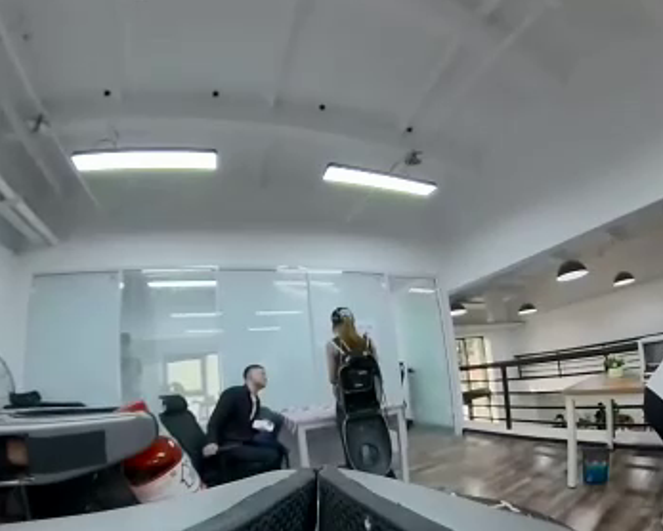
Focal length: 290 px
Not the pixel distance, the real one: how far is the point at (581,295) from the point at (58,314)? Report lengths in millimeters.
They're about 8152 millimeters apart.
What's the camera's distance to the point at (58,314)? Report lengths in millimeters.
The point at (58,314) sits about 2391 millimeters away.
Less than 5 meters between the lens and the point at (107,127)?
yes
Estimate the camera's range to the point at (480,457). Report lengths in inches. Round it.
The camera is 95 inches from the point at (480,457).
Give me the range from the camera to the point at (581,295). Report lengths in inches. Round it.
185 inches.
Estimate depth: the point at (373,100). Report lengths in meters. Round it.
Close to 2.98 meters.
